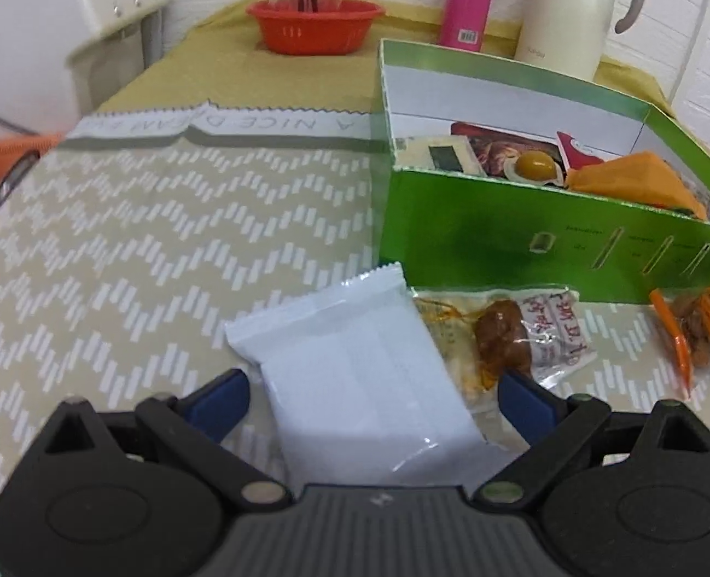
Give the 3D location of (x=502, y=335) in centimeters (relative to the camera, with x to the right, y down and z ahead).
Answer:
(6.0, 2.0, 16.0)

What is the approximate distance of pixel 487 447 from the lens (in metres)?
0.118

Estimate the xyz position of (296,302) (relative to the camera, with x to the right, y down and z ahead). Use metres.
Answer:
(-0.024, 0.006, 0.165)

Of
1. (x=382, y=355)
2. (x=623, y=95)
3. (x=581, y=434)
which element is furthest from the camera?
(x=623, y=95)

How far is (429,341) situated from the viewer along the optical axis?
0.148m

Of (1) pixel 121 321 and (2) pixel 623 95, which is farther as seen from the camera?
(2) pixel 623 95

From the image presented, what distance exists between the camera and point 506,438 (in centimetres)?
14.8

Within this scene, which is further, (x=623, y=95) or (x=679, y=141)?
(x=623, y=95)

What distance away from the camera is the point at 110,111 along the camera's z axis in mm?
326

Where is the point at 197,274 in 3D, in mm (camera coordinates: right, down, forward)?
(-79, -6, 195)

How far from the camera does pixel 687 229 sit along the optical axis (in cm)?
15.5

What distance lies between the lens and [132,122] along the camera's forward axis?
1.011 ft

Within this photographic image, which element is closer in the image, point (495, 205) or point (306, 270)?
point (495, 205)

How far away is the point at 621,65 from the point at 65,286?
31.94 inches

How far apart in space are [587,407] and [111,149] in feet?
1.151

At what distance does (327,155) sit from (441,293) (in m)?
0.149

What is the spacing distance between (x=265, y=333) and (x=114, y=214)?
147 millimetres

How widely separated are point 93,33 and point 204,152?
30.6cm

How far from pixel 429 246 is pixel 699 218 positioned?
145mm

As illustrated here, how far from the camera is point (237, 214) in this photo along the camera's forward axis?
8.99 inches

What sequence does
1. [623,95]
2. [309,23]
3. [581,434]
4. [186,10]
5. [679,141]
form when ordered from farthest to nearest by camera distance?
[186,10] > [309,23] > [623,95] > [679,141] > [581,434]

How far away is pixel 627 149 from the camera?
1.092 ft

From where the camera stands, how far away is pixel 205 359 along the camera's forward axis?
0.538ft
